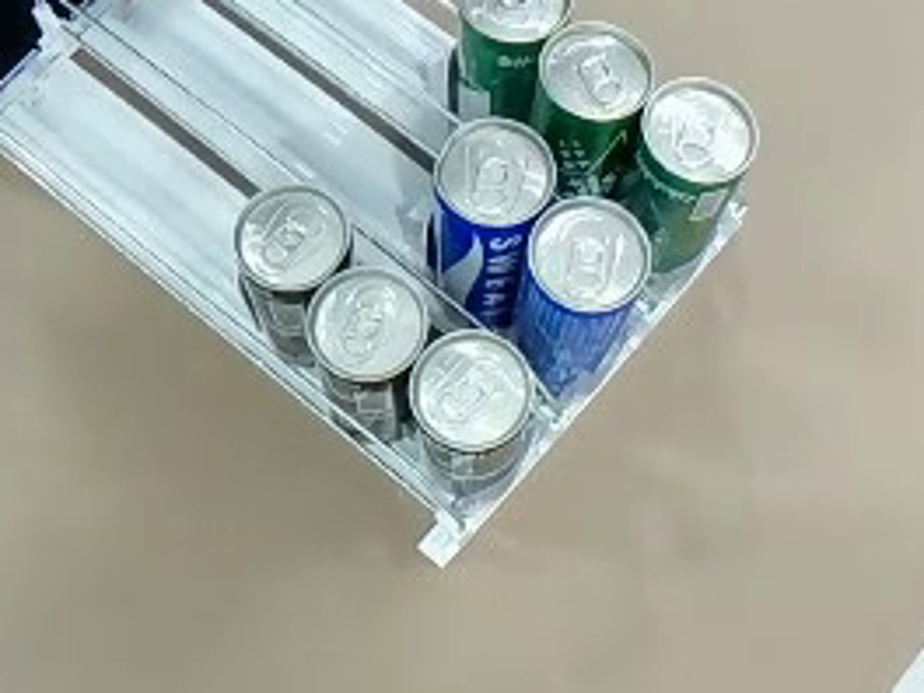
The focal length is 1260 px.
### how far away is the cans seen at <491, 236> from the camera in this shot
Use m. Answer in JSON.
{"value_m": 0.523}

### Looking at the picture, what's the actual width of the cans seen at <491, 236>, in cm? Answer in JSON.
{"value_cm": 4.1}

